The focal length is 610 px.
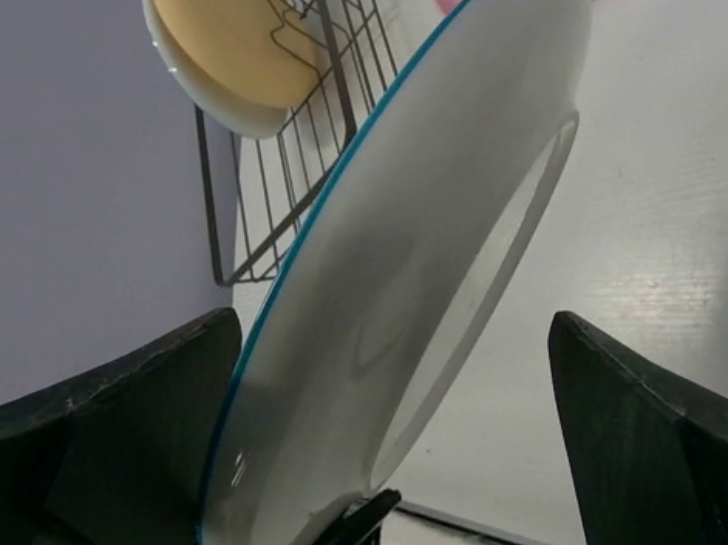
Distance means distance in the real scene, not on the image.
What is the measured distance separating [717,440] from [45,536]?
0.081 meters

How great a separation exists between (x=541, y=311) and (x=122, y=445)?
0.364m

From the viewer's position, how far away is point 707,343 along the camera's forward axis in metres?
0.326

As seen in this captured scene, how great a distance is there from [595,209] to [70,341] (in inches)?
25.66

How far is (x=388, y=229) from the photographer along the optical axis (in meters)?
0.101

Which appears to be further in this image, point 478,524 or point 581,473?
point 478,524

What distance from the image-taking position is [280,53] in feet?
2.057

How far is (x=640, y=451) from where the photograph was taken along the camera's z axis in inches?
3.42

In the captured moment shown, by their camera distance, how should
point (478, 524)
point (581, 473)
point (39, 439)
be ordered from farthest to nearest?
point (478, 524), point (581, 473), point (39, 439)

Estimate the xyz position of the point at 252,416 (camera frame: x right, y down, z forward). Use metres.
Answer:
(-0.018, 0.024, 0.103)

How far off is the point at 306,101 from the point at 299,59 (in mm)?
72

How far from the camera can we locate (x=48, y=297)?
2.508 ft

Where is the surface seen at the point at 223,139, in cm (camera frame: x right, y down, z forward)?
(-20.5, -19.6, 90.2)

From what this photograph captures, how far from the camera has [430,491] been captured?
0.500 m

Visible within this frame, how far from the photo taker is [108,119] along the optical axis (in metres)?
0.821

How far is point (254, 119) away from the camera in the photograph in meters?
0.630

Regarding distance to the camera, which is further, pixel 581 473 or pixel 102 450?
pixel 581 473

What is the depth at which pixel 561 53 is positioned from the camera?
4.68 inches

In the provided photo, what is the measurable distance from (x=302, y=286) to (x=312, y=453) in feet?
0.129

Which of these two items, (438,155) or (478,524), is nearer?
(438,155)

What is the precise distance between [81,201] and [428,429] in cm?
54.8

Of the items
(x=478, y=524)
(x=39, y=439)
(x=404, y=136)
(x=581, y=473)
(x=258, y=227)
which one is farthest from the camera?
(x=258, y=227)

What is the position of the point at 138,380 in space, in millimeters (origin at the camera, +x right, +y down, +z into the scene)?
(-36, 17, 102)
